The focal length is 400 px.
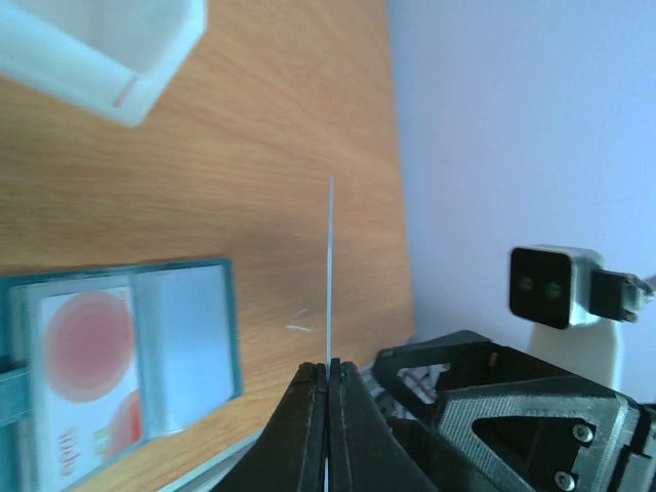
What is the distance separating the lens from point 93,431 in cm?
19.5

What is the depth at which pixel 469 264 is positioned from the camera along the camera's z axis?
0.699m

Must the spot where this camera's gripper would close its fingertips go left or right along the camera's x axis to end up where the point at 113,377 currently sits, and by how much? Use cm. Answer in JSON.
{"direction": "left", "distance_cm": 11.1}

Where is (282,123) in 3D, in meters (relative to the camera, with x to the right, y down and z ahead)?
(-0.042, -0.118, 0.396)

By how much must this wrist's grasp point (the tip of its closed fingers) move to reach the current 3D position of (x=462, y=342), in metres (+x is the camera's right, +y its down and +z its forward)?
(0.077, 0.022, 0.129)

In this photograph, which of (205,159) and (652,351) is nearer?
(205,159)

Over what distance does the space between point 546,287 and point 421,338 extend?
549 millimetres

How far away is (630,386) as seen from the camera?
21.96 inches

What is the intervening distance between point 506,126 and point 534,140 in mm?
51

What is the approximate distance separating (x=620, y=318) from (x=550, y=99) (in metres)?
0.579

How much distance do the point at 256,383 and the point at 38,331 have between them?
0.180 meters

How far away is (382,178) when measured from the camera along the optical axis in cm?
63.3

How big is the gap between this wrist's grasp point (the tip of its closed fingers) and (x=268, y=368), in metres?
0.258

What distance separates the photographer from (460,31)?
2.373 ft

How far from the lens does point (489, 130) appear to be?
0.692 metres

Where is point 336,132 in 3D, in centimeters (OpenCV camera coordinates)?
(1.5, -13.9, 50.4)

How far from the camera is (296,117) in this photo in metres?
0.421

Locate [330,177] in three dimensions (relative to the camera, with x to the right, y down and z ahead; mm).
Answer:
(7, -77, 473)

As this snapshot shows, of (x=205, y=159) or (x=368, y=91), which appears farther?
(x=368, y=91)

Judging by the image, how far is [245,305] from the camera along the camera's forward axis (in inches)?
12.63

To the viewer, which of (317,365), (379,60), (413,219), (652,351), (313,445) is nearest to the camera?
(313,445)

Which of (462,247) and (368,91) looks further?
(462,247)

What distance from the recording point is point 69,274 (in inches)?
7.95

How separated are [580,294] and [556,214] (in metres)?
0.512

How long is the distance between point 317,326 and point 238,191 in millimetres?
167

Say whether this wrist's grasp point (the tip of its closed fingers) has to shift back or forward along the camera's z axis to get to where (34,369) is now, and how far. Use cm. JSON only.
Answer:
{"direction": "forward", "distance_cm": 7.7}

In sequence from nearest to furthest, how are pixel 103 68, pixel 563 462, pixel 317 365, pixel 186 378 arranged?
pixel 317 365 → pixel 563 462 → pixel 103 68 → pixel 186 378
